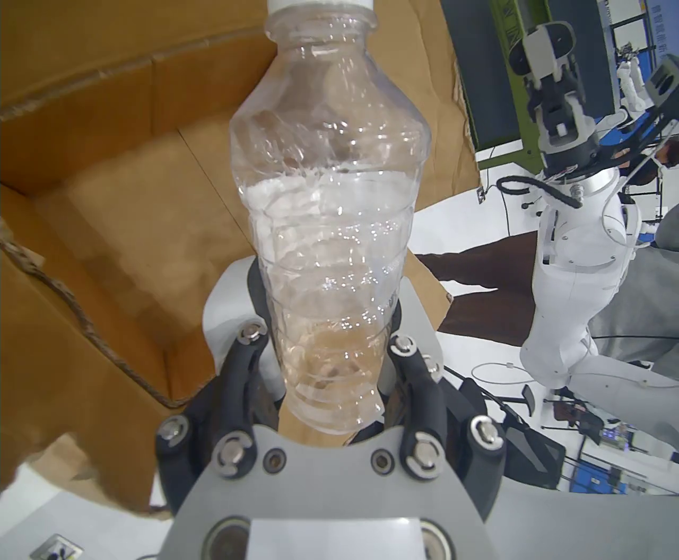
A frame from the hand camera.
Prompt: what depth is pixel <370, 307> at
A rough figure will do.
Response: 0.10 m

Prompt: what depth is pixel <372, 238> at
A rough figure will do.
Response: 0.09 m

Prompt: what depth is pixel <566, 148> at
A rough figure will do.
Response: 0.26 m

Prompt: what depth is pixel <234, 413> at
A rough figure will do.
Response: 0.07 m

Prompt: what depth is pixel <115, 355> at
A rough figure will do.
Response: 0.18 m

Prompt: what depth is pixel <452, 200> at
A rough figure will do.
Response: 1.82 m

